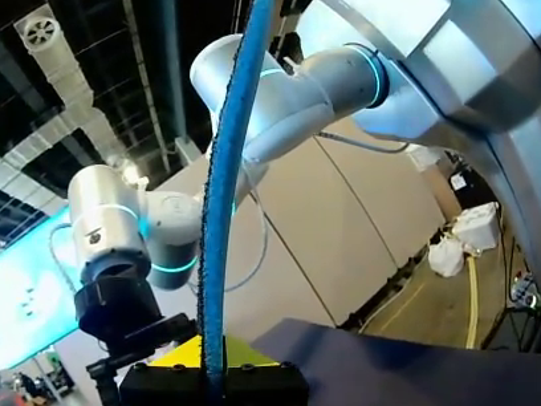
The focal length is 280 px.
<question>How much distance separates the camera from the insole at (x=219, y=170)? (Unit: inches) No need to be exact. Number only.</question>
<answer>3</answer>
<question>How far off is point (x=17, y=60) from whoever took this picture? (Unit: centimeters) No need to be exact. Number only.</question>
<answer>241</answer>
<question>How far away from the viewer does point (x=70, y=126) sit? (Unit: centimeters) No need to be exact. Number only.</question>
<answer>399</answer>
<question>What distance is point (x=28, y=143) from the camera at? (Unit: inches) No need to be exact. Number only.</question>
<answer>136</answer>
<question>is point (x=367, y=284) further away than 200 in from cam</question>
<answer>Nope</answer>
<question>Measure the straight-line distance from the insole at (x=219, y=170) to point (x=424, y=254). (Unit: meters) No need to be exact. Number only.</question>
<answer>2.88</answer>
